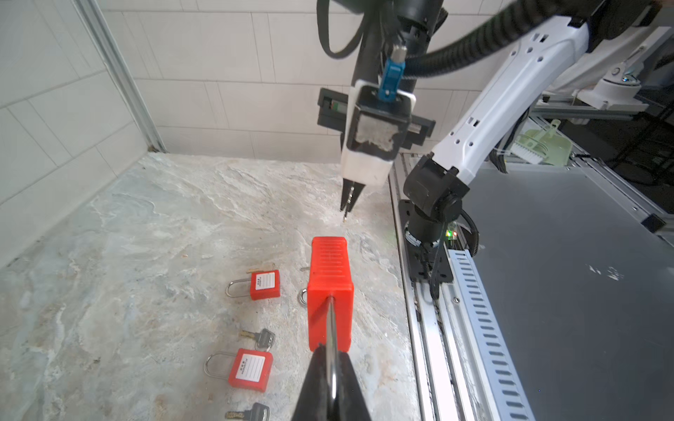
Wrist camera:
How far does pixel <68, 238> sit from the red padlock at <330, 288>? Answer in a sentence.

They're about 64.9 cm apart.

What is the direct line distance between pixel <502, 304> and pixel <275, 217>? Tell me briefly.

Estimated: 44.1 cm.

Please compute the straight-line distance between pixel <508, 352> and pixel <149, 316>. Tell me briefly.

Roughly 53.4 cm in a straight line.

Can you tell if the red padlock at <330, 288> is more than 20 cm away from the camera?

No

